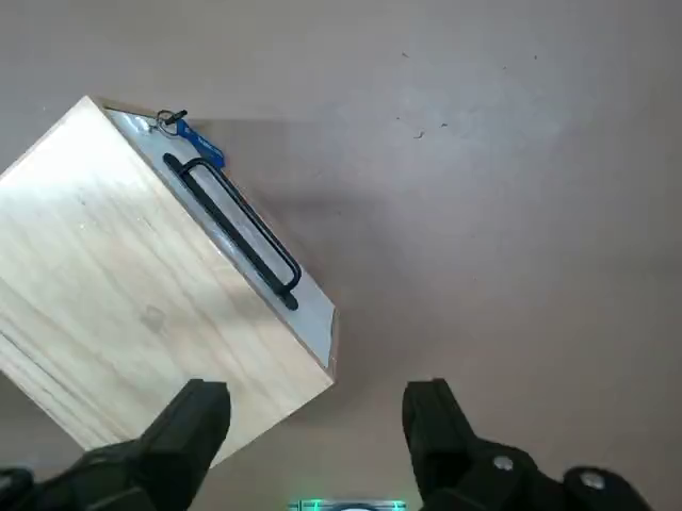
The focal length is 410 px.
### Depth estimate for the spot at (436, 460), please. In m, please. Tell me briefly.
The spot at (436, 460) sits about 0.097 meters away.

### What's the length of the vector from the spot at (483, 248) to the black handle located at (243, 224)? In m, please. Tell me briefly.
Roughly 0.336 meters.

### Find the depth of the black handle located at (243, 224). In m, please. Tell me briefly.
Estimated at 0.458 meters.

